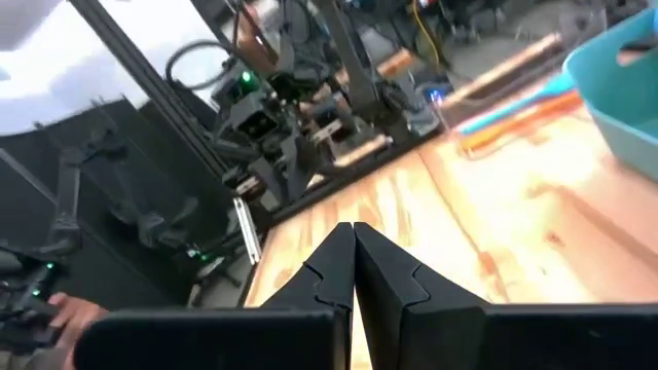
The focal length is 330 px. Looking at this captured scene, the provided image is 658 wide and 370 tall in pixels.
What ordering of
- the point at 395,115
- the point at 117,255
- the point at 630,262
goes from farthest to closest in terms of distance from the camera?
1. the point at 117,255
2. the point at 395,115
3. the point at 630,262

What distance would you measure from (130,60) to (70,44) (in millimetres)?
3324

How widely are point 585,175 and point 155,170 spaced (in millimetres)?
3455

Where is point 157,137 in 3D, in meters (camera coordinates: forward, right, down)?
(3.606, -1.829, -0.510)

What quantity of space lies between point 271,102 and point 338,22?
0.25 m

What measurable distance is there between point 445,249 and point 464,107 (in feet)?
1.16

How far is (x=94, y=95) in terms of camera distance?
324.2cm

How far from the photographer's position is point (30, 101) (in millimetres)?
2981

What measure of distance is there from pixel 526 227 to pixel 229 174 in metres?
0.36

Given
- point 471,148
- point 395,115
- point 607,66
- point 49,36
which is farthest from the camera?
point 49,36

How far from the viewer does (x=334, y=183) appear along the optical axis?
0.73m

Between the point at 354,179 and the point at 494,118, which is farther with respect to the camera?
the point at 354,179

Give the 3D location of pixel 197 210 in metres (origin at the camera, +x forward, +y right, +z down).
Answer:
(2.838, -1.096, 0.218)

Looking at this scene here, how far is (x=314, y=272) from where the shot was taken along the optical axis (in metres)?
0.07

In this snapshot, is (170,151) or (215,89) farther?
(170,151)

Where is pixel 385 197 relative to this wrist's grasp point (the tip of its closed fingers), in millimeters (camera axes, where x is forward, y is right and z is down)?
(480, 90, 5)

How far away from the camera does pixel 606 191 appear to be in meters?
0.34

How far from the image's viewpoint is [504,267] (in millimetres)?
334

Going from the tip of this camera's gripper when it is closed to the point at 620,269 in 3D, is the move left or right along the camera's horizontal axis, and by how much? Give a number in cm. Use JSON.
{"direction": "right", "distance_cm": 22.7}

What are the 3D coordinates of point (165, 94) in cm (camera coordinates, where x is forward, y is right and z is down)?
(66.5, -32.3, -18.0)

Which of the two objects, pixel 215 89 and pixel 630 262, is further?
pixel 215 89

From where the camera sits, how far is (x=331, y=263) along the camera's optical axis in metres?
0.08

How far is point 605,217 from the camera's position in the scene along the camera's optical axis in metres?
0.32

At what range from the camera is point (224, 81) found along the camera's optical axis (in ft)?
1.37

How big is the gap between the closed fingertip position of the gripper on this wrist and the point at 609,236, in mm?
307

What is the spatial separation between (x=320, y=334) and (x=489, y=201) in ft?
1.46

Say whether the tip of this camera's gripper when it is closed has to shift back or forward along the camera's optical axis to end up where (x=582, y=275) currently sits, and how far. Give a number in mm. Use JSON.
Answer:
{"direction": "forward", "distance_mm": 174}
